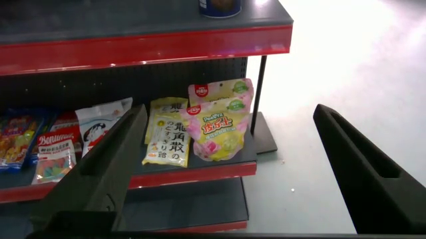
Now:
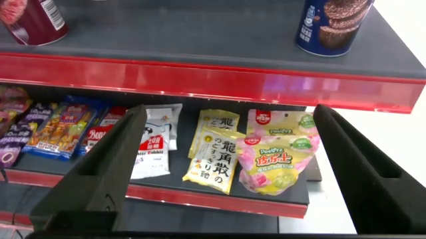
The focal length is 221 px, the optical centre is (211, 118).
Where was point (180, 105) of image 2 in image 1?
[130, 99]
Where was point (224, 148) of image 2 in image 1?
[177, 128]
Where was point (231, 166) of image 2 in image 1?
[186, 143]
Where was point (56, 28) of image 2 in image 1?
out of view
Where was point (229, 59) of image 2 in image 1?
[144, 29]
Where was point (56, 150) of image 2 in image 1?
[4, 163]
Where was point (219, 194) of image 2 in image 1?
[179, 168]
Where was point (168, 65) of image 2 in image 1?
[92, 40]
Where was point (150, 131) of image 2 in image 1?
[102, 126]
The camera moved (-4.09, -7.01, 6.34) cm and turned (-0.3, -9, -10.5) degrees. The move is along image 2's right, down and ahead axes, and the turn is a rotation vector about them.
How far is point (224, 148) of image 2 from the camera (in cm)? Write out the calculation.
Same point in image 1: (177, 128)
Lens distortion: small
With the camera's turn undone = (177, 128) rotated by (0.3, 9, 10.5) degrees = (211, 124)
Shift in y = 124 − 148 = -24 px
Pixels from centre = 124 − 118 = 6 px
Depth = (focal length × move down − pixels from centre × move ahead) ÷ shift = (221 × (-7.01) − 6 × 6.34) ÷ (-24) = (-1549.21 − 38.04) ÷ (-24) = -1587.25 ÷ (-24) = 66.1 cm
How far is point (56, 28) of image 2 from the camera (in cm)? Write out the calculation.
Same point in image 1: out of view, so can't triangulate
Estimated depth ≈ 29.5 cm
